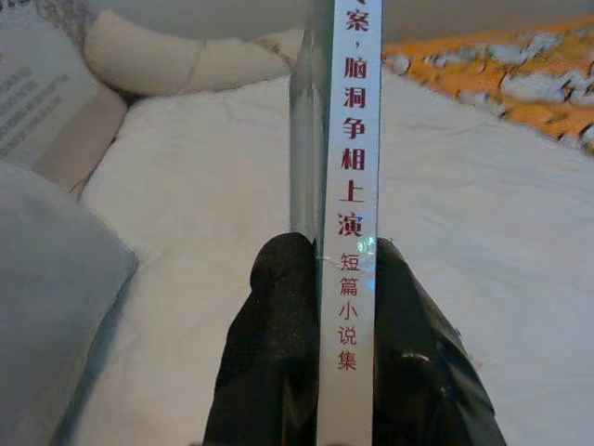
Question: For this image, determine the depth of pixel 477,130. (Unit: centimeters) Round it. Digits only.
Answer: 66

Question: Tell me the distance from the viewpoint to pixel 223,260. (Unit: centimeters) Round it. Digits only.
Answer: 44

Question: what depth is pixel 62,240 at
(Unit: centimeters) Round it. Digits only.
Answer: 33

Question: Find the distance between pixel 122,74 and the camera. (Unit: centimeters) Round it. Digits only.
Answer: 92

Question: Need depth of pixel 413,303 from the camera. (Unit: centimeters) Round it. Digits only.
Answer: 7

